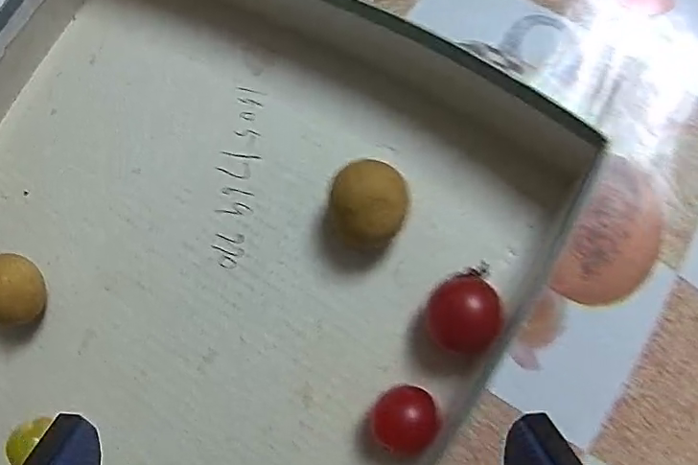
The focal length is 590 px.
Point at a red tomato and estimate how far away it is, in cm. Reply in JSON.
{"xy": [404, 420], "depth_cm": 15.9}
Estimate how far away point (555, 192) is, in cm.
17.7
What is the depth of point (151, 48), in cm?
20.9
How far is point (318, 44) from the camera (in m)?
0.20
